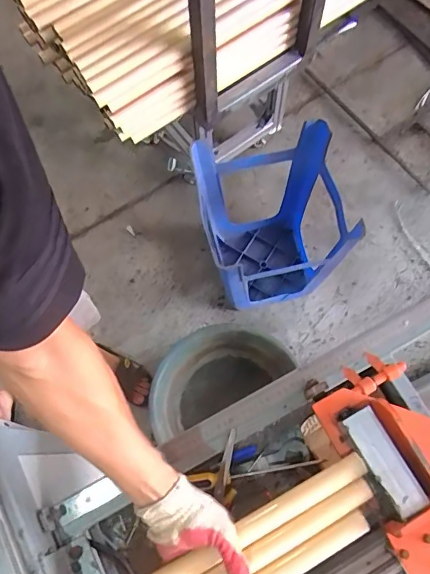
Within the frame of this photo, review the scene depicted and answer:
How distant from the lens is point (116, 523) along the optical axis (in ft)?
2.087

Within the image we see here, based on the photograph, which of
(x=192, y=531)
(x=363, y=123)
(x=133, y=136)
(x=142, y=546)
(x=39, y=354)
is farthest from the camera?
(x=363, y=123)

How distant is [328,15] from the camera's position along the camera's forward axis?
5.333ft

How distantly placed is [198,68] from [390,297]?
0.848m

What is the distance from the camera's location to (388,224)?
55.57 inches

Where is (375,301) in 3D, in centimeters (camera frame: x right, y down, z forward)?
(50.0, 4.6, 137.2)

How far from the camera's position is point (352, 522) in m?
0.505

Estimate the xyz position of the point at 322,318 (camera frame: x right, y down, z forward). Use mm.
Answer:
(331, 101, 1361)

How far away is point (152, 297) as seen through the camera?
54.63 inches

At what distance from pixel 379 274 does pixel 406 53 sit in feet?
3.460

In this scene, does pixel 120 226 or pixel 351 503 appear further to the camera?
pixel 120 226

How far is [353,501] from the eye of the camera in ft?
1.677

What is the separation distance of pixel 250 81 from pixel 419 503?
3.305 feet

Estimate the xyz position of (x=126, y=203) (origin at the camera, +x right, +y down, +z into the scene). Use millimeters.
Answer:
(-293, -274, 1532)

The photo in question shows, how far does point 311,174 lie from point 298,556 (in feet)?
2.960

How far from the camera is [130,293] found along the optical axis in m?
1.386

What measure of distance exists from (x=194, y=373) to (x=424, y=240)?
876 mm

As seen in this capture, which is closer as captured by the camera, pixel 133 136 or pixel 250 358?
pixel 133 136

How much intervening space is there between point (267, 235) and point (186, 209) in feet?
0.897

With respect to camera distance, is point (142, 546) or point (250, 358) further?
point (250, 358)

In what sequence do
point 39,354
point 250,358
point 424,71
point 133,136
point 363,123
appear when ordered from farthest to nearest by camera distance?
point 424,71
point 363,123
point 250,358
point 133,136
point 39,354

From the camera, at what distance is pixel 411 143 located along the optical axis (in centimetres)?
160.4

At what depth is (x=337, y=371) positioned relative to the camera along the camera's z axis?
648 millimetres
